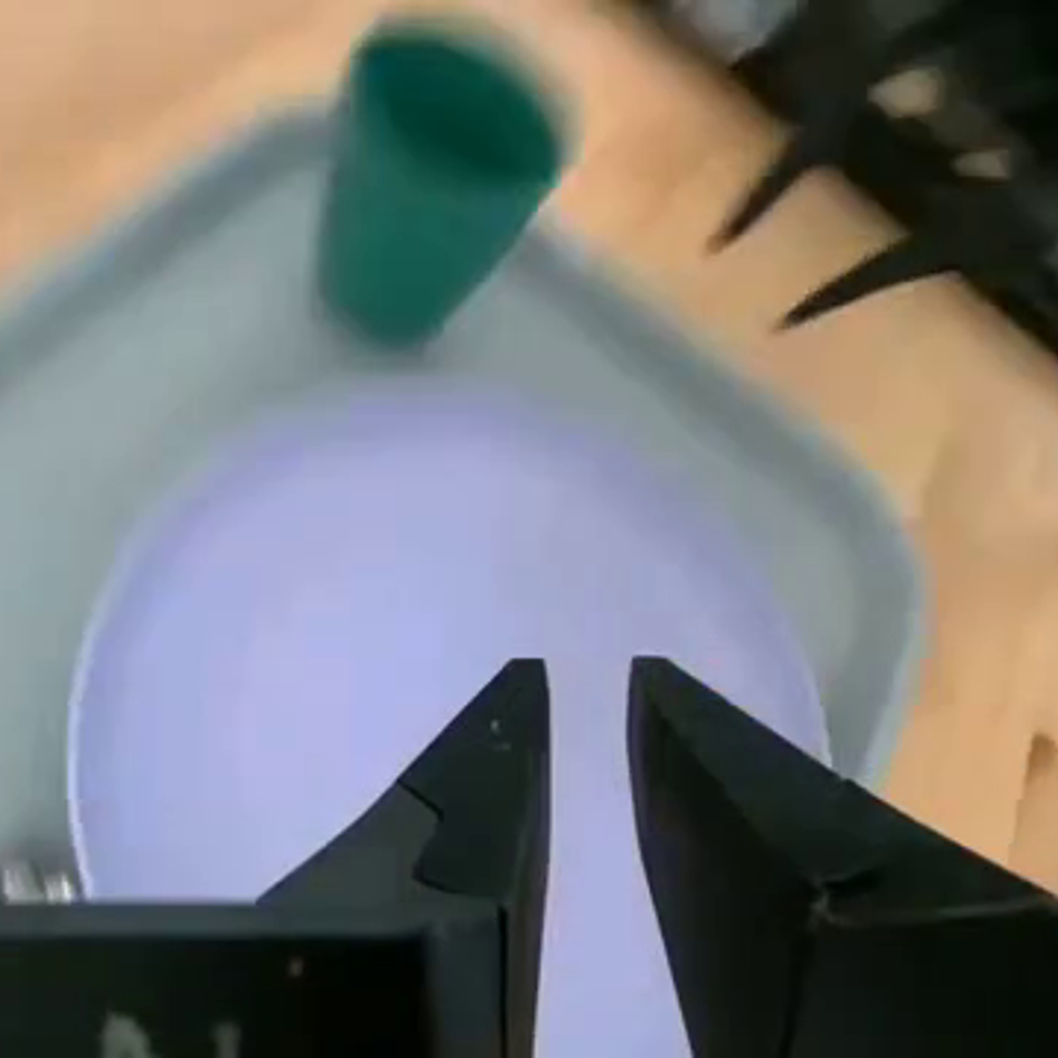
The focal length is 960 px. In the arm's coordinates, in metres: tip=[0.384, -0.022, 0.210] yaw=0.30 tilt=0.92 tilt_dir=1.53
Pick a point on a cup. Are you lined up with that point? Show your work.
Cup: pixel (448, 133)
Going straight down, the gripper lands at: (252, 921)
Error right in the image ~ 0.024 m
Error up in the image ~ 0.256 m
Image right, in the arm's axes = (cos(yaw), sin(yaw)) = (cos(0.30), sin(0.30)) = (0.955, 0.296)
Image up, in the arm's axes = (-sin(yaw), cos(yaw)) = (-0.296, 0.955)
Move = error right * image right + error up * image up = 0.024 * (0.955, 0.296) + 0.256 * (-0.296, 0.955) = (-0.053, 0.252) m
New position = tip + move = (0.384, -0.022) + (-0.053, 0.252) = (0.331, 0.230) m
Length of the move = sqrt((-0.053)**2 + 0.252**2) = 0.258 m
Lined up (within 0.02 m)? 0.258 >= 0.02, so no
